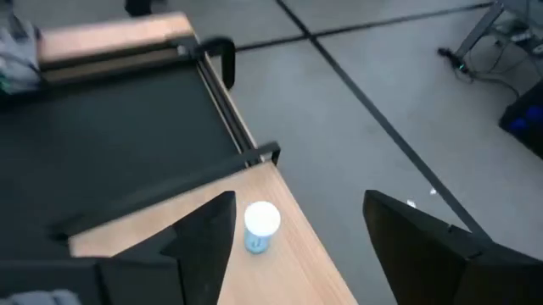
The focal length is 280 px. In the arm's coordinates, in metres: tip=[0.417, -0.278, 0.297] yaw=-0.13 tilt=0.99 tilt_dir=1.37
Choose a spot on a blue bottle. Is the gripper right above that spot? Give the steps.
Blue bottle: pixel (261, 226)
Spot straight below the gripper: (264, 280)
Offset right in the picture: about -0.008 m
Offset up in the picture: about 0.025 m
Picture right, in the arm's axes = (cos(yaw), sin(yaw)) = (cos(-0.13), sin(-0.13)) = (0.992, -0.130)
Picture up, in the arm's axes = (-sin(yaw), cos(yaw)) = (0.130, 0.992)
Move = offset right * picture right + offset up * picture up = -0.008 * (0.992, -0.130) + 0.025 * (0.130, 0.992) = (-0.005, 0.026) m
New position = tip + move = (0.417, -0.278) + (-0.005, 0.026) = (0.412, -0.252) m
Distance to move = sqrt((-0.005)^2 + 0.026^2) = 0.026 m
Lined up (within 0.02 m)? 0.026 >= 0.02, so no
